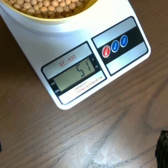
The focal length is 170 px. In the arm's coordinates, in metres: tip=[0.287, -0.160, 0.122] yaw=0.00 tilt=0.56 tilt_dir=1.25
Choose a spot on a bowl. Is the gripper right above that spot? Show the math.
Bowl: pixel (29, 14)
Spot straight below the gripper: (59, 115)
Gap right in the picture ≈ -0.037 m
Gap up in the picture ≈ 0.106 m
Picture right, in the arm's axes = (cos(yaw), sin(yaw)) = (cos(0.00), sin(0.00)) = (1.000, 0.000)
Picture up, in the arm's axes = (-sin(yaw), cos(yaw)) = (0.000, 1.000)
Move = gap right × picture right + gap up × picture up = -0.037 × (1.000, 0.000) + 0.106 × (0.000, 1.000) = (-0.037, 0.106) m
Target = tip + move = (0.287, -0.160) + (-0.037, 0.106) = (0.250, -0.054) m
Length of the move = √((-0.037)² + 0.106²) = 0.112 m
Lined up (within 0.02 m)? 0.112 ≥ 0.02, so no
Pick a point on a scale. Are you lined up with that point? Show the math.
Scale: pixel (119, 60)
Spot straight below the gripper: (59, 115)
Gap right in the picture ≈ 0.076 m
Gap up in the picture ≈ 0.074 m
Picture right, in the arm's axes = (cos(yaw), sin(yaw)) = (cos(0.00), sin(0.00)) = (1.000, 0.000)
Picture up, in the arm's axes = (-sin(yaw), cos(yaw)) = (0.000, 1.000)
Move = gap right × picture right + gap up × picture up = 0.076 × (1.000, 0.000) + 0.074 × (0.000, 1.000) = (0.076, 0.074) m
Target = tip + move = (0.287, -0.160) + (0.076, 0.074) = (0.363, -0.086) m
Length of the move = √(0.076² + 0.074²) = 0.106 m
Lined up (within 0.02 m)? 0.106 ≥ 0.02, so no
